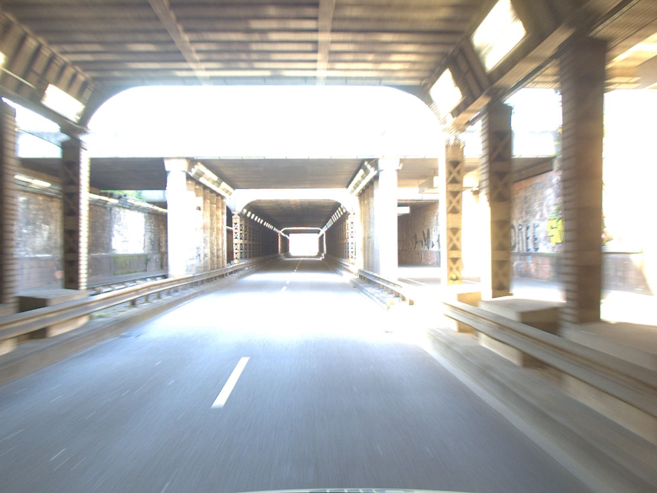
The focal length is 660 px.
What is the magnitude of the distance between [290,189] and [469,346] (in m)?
27.6

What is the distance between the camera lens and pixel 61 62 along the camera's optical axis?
37.5 feet

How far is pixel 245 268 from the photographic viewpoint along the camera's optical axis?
149 feet

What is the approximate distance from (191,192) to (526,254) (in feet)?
45.5

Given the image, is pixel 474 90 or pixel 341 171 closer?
pixel 474 90

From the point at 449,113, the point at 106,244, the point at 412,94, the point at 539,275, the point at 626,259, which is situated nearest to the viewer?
the point at 626,259

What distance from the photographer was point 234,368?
28.6 feet

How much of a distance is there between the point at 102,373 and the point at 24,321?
204 centimetres

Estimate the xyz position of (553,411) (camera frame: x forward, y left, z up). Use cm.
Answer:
(587, -199, -138)

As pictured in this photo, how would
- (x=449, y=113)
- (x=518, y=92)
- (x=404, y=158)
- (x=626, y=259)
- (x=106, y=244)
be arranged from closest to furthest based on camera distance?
(x=626, y=259) < (x=518, y=92) < (x=449, y=113) < (x=404, y=158) < (x=106, y=244)

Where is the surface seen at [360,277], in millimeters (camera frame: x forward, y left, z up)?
(32298, -1577, -1418)

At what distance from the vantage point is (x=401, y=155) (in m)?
24.0

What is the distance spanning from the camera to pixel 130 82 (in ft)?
42.7

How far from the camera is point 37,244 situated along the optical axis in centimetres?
2652

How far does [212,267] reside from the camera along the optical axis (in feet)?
106

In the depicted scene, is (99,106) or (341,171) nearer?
(99,106)

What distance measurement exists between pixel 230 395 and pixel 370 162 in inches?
733

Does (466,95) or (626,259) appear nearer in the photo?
(626,259)

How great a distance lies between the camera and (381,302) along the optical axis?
61.7ft

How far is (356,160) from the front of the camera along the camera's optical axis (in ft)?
81.9

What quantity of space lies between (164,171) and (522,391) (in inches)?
938

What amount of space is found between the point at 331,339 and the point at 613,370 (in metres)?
6.89

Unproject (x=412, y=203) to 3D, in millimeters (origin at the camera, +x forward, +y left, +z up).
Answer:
(47984, -6100, 2919)
